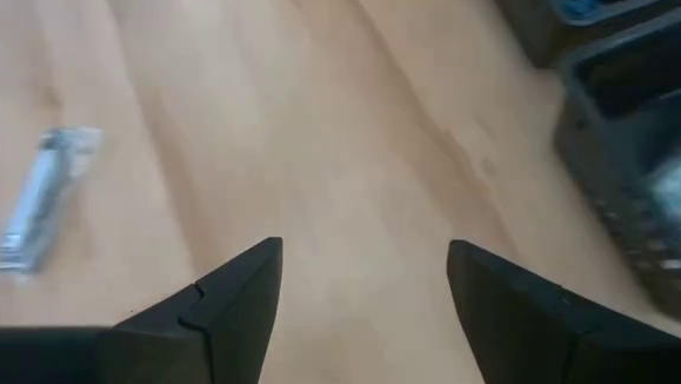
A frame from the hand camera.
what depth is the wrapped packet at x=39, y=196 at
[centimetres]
It's roughly 19.9 cm from the lens.

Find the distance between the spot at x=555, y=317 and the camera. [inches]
I'd say 2.5 in.

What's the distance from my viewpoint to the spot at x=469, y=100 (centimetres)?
19.2 cm or so.

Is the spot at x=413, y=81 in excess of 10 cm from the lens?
Yep.

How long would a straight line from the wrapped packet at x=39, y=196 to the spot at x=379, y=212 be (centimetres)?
They're about 17.9 cm apart.

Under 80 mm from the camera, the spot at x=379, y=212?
Nope.

